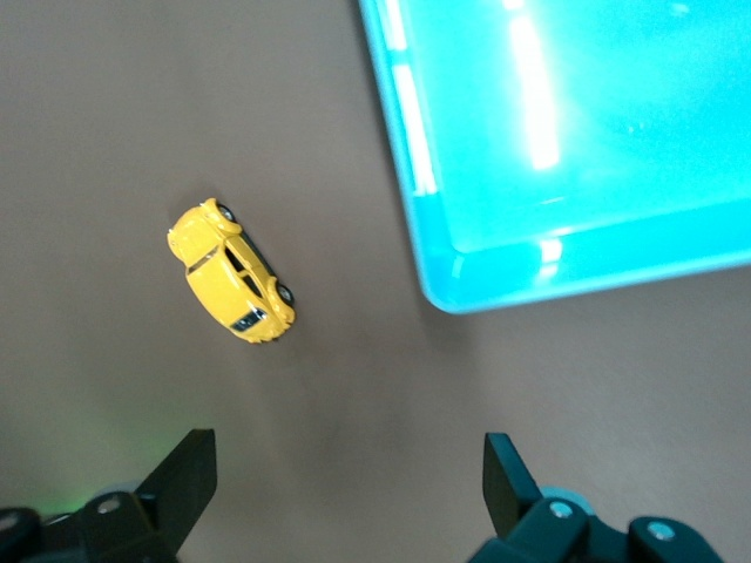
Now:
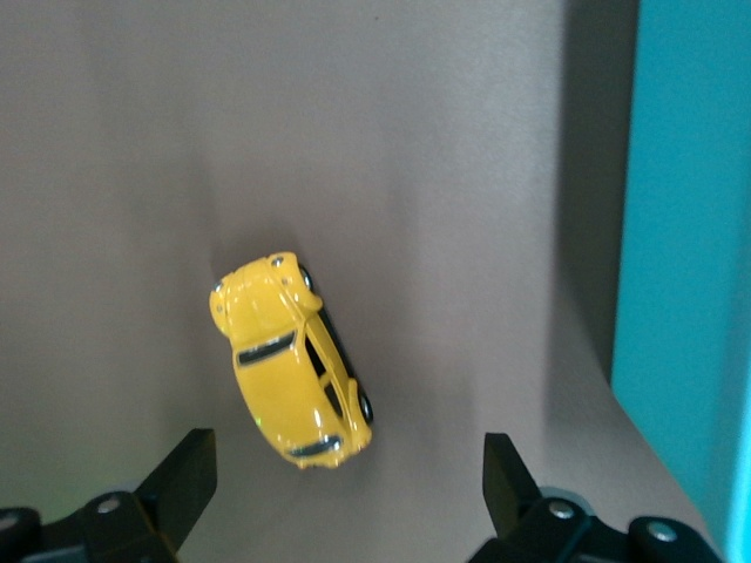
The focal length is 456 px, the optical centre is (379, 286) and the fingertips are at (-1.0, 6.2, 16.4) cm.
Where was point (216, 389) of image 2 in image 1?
[182, 297]
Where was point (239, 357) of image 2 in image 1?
[189, 269]
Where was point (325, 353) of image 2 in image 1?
[244, 258]
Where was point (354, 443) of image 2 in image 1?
[279, 317]
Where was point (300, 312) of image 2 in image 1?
[221, 233]
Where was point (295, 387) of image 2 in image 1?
[222, 279]
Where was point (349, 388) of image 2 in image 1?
[268, 281]
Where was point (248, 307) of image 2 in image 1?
[189, 238]
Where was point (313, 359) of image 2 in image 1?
[233, 261]
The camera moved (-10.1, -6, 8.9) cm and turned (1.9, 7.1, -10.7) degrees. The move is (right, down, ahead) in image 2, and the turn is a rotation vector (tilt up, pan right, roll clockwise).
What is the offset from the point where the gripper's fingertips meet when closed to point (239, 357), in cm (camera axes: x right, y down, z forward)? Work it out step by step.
In image 1: (189, 269)
Lens distortion: small
With the camera's turn undone = (189, 269) rotated by (-1.9, -7.1, 10.7) degrees = (125, 241)
Parallax in y = 241 - 357 = -116 px
Pixels from centre = 241 - 286 = -45 px
Depth = (focal length * move down - pixels from centre * move ahead) / parallax = (456 * (-6) - (-45) * 8.9) / (-116) = (-2736 - (-400.5)) / (-116) = -2335.5 / (-116) = 20.1 cm
Right of the camera = (x - centre x) * depth / focal length = (239 - 379) * 20.1 / 456 = -6.2 cm
Down from the camera = (y - centre y) * depth / focal length = (357 - 286) * 20.1 / 456 = 3.1 cm
From the fingertips = (right, down, depth) - fingertips = (-6.2, 3.1, 20.1) - (-1.0, 6.2, 16.4) = (-5.2, -3.1, 3.7) cm
Between the fingers? no
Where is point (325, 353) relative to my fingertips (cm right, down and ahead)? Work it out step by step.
In image 1: (244, 258)
Lens distortion: small
With the camera's turn undone = (244, 258) rotated by (-1.9, -7.1, 10.7) degrees = (187, 241)
Parallax in x = 187 - 325 = -138 px
Pixels from centre = 187 - 379 = -192 px
Depth = (focal length * move right - pixels from centre * move ahead) / parallax = (456 * (-10.1) - (-192) * 8.9) / (-138) = (-4605.6 - (-1708.8)) / (-138) = -2896.8 / (-138) = 21.0 cm
Right of the camera = (x - centre x) * depth / focal length = (325 - 379) * 21.0 / 456 = -2.5 cm
Down from the camera = (y - centre y) * depth / focal length = (353 - 286) * 21.0 / 456 = 3.1 cm
From the fingertips = (right, down, depth) - fingertips = (-2.5, 3.1, 21.0) - (-1.0, 6.2, 16.4) = (-1.5, -3.1, 4.6) cm
Between the fingers? no
